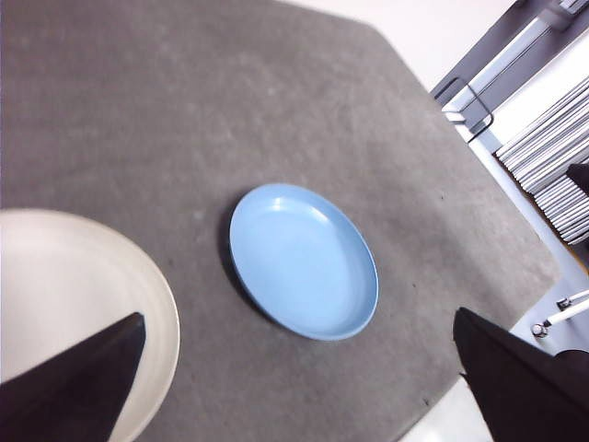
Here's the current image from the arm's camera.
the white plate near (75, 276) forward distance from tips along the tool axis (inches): 8.1
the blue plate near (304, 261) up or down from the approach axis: down
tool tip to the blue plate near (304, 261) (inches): 14.7
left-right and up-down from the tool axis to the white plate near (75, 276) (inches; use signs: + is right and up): (-7.5, -3.7)
